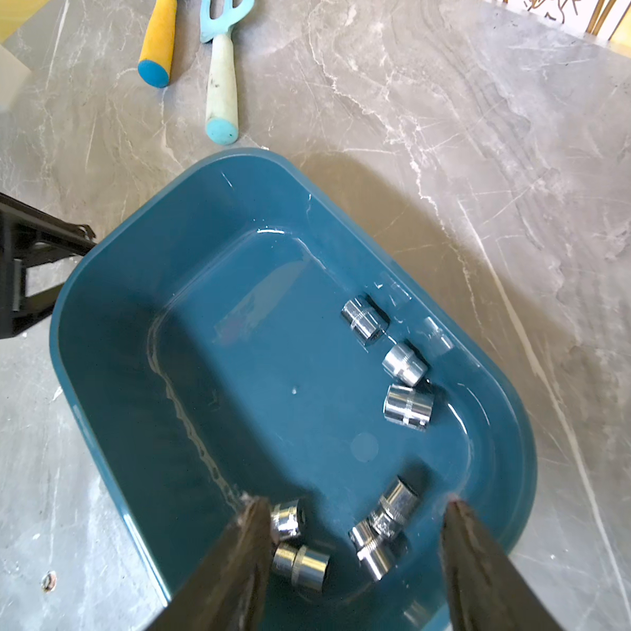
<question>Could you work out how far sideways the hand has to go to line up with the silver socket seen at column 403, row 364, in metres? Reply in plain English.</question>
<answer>To line the gripper up with the silver socket seen at column 403, row 364, it needs to move 0.033 m right.</answer>
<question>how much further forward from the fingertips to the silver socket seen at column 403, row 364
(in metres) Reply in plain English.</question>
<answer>Looking down the gripper's axis, the fingertips are behind the silver socket seen at column 403, row 364 by 0.113 m.</answer>
